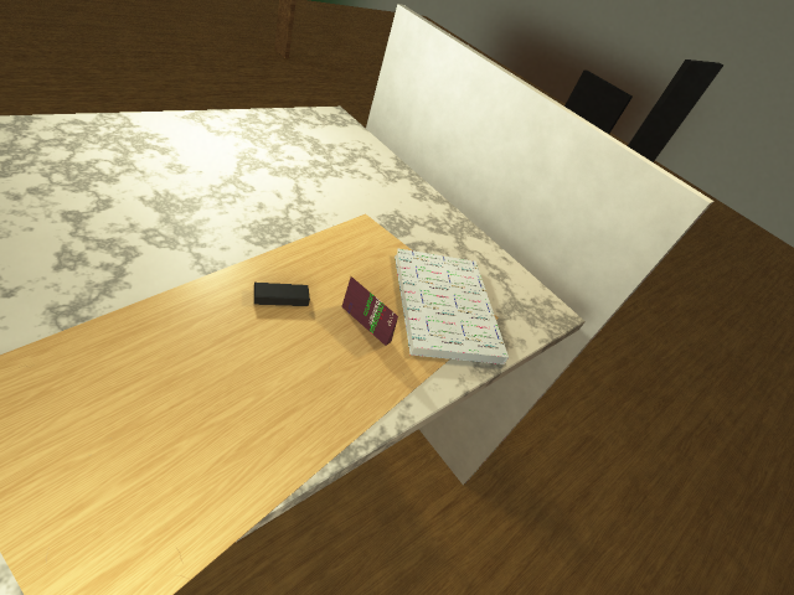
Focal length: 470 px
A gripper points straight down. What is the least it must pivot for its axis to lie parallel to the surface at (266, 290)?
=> ~88 degrees
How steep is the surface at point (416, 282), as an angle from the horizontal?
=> ~0 degrees
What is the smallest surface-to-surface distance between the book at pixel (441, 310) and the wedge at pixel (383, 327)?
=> ~1.0 in
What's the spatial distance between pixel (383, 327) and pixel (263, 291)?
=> ~6.9 in
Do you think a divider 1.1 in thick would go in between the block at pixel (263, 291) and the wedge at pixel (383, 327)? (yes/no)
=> yes
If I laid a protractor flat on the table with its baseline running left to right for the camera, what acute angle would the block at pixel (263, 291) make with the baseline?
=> ~13 degrees
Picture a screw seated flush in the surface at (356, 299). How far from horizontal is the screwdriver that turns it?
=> ~0 degrees
